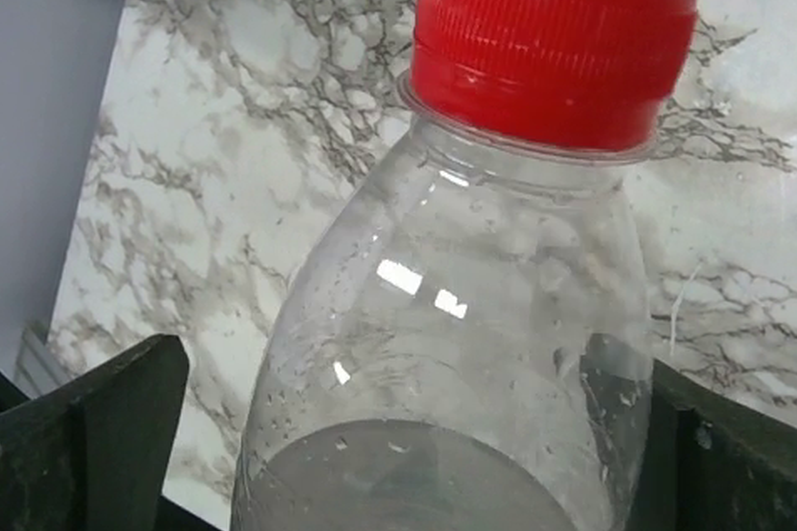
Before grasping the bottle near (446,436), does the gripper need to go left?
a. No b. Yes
a. No
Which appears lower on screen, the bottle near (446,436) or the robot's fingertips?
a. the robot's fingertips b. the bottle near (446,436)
b. the bottle near (446,436)
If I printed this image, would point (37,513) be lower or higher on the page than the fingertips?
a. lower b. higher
a. lower
